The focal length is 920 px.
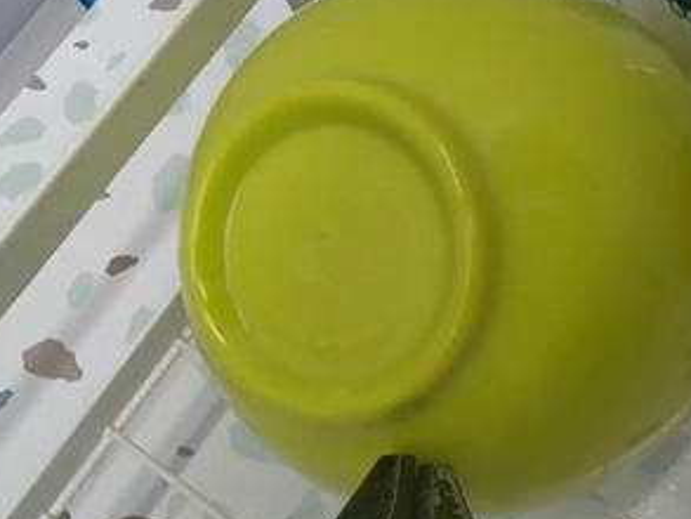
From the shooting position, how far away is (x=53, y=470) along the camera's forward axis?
27.8cm

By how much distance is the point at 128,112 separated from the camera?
18.3 centimetres

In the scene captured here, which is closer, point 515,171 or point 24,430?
point 515,171

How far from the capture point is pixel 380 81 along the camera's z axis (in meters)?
0.14

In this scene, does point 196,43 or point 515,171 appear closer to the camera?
point 515,171

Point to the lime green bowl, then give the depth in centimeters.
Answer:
(477,218), 13.2 centimeters

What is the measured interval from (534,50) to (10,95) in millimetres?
245

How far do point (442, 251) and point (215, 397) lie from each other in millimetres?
153

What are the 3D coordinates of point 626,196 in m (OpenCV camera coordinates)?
(0.045, -0.010, 0.143)

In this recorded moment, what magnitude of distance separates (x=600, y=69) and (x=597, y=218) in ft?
0.09

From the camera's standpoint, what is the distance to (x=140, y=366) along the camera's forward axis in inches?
11.12

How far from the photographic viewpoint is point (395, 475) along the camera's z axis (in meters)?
0.13

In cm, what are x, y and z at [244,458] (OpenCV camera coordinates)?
(-2.8, 5.7, 26.4)

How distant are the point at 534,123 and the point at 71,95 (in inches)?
8.70

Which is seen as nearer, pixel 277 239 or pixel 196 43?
pixel 277 239

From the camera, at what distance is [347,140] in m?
0.14

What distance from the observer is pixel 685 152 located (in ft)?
0.50

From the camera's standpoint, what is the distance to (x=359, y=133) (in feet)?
0.46
